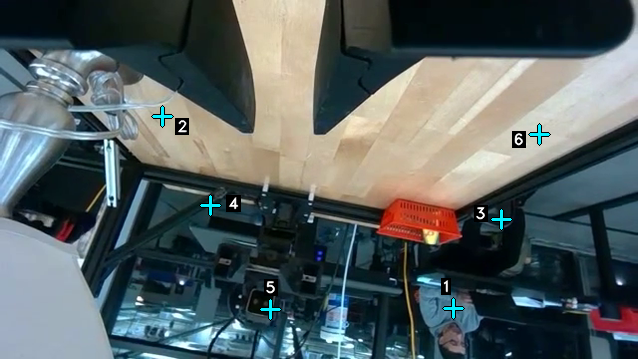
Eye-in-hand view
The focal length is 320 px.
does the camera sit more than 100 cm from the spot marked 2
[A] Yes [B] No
B
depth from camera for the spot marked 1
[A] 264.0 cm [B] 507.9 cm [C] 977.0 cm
A
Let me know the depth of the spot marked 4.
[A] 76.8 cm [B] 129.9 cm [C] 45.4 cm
A
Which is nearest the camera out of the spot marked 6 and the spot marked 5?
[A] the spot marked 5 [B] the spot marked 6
B
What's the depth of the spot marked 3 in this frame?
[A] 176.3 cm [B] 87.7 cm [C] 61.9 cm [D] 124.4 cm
C
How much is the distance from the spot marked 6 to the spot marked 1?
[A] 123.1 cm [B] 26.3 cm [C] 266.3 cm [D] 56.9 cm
C
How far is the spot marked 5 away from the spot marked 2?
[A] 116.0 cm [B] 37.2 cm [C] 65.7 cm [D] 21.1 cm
B
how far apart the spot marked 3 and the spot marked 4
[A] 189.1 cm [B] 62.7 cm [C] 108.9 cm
B
